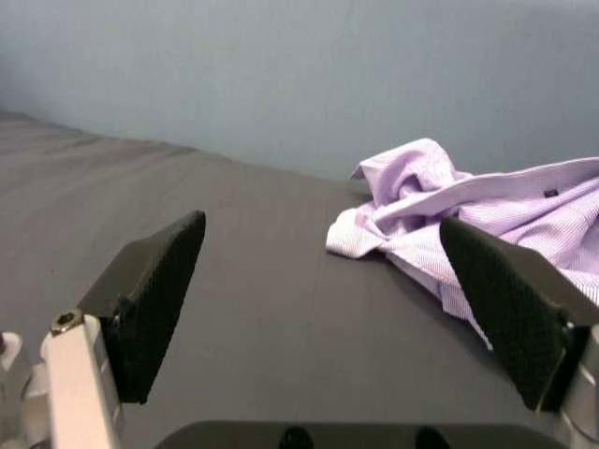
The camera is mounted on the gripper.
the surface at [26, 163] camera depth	22.9 inches.
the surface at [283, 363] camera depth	12.0 inches.
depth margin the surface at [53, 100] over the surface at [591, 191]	18.7 inches.
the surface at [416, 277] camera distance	16.1 inches.
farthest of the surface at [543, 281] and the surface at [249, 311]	The surface at [249, 311].
